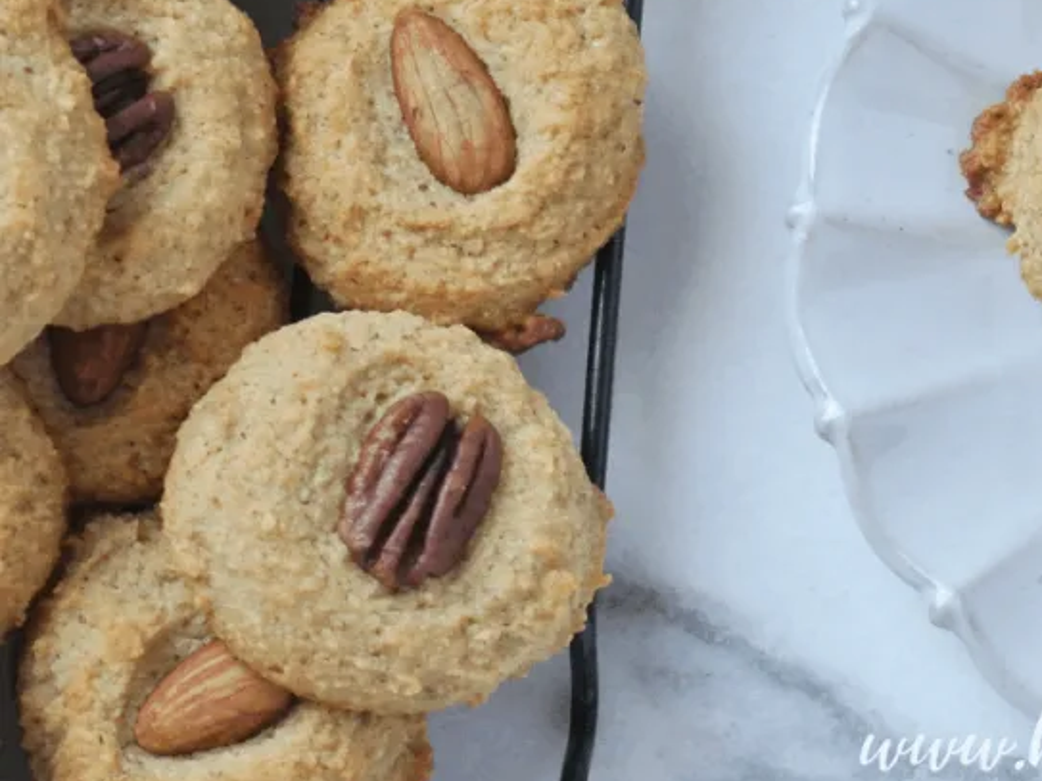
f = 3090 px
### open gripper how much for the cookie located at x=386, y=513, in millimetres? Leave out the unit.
53

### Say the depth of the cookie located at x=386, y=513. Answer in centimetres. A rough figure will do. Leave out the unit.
37

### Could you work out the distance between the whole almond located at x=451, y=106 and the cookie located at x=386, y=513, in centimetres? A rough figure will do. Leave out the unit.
5

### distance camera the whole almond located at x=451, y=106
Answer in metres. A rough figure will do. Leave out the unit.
0.38

